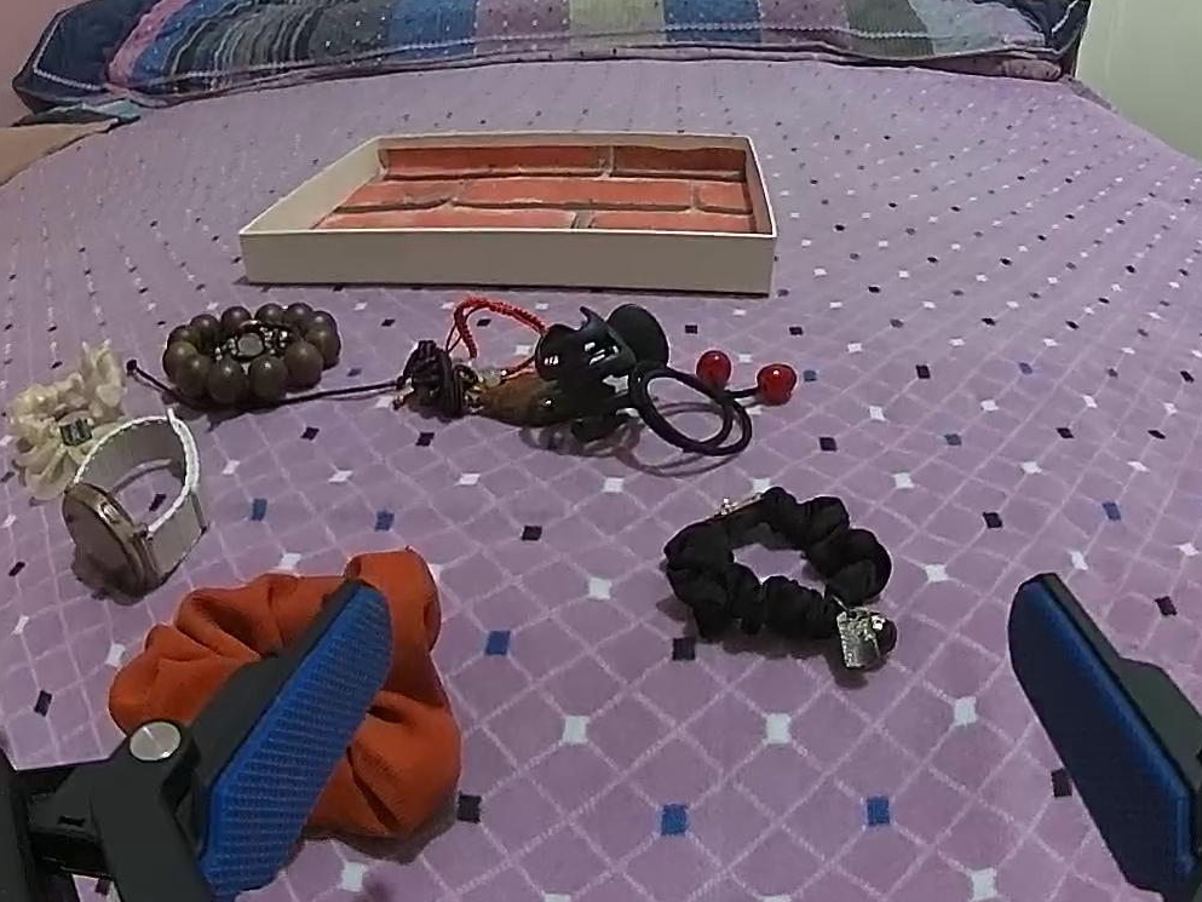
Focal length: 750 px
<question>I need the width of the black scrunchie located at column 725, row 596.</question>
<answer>6.8 centimetres</answer>
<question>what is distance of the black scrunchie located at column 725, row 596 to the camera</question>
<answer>20.1 centimetres</answer>
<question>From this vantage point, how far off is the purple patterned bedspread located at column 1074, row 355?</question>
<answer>34.9 centimetres</answer>
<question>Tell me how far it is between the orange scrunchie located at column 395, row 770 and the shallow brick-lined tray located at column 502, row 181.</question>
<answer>51.7 centimetres</answer>
